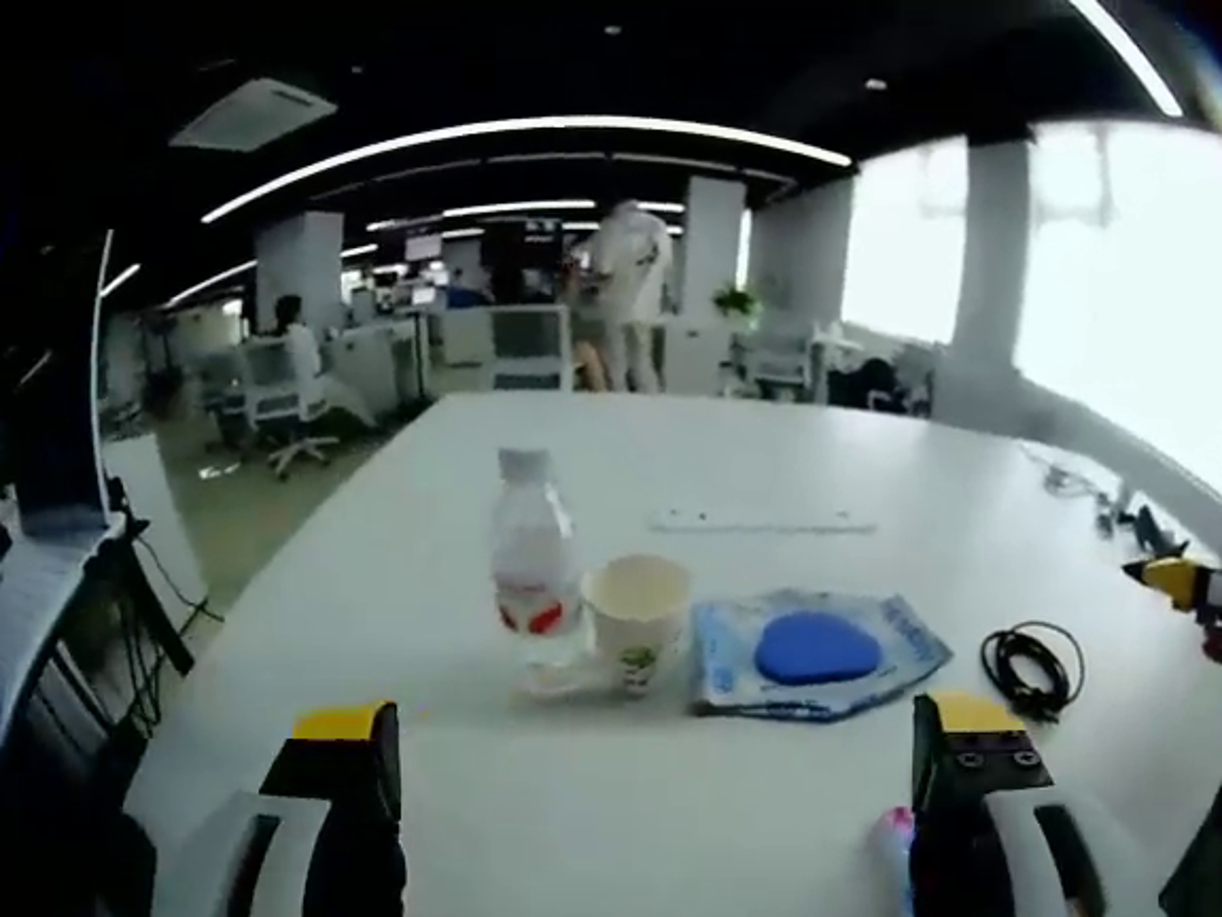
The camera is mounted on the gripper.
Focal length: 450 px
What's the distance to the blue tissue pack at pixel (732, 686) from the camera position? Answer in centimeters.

approx. 30.2 centimeters

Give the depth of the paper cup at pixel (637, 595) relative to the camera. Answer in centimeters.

approx. 28.9 centimeters

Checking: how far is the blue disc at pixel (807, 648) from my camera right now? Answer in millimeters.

approx. 330 millimeters

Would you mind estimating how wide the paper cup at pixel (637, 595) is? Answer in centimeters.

approx. 5.9 centimeters

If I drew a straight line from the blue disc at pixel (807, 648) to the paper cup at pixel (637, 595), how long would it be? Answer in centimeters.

approx. 15.1 centimeters

